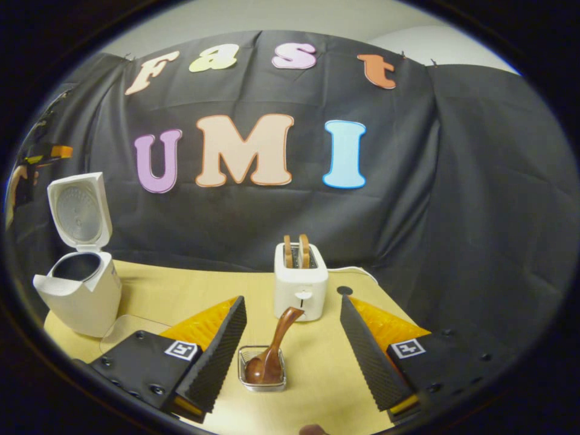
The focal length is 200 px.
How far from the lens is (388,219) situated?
2.440 feet

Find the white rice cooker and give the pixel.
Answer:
(81,290)

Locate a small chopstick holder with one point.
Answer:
(262, 382)

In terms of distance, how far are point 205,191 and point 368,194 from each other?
0.639 metres

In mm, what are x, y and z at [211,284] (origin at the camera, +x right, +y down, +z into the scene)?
(-263, 251, 572)

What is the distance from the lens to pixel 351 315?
111mm

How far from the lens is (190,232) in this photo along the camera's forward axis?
72.8 centimetres

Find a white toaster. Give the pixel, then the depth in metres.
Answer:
(301, 284), 0.398 metres

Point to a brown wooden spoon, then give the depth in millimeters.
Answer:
(271,353), 236 millimeters

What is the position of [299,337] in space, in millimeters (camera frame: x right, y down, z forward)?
(22, 327, 384)

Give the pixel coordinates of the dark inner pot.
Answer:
(76, 266)

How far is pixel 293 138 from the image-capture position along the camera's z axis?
691 millimetres

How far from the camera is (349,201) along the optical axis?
72.5cm

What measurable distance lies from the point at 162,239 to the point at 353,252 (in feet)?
2.722

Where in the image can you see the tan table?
(180, 296)

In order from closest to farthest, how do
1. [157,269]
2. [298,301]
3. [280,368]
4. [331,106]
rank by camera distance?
1. [280,368]
2. [298,301]
3. [157,269]
4. [331,106]

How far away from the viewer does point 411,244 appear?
2.457 ft

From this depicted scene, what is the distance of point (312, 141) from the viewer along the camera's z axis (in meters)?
0.699

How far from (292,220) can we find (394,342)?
681 mm

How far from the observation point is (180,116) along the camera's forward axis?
0.607 m

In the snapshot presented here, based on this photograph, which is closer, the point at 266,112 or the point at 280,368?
the point at 280,368

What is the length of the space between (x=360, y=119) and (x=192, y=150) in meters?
0.708
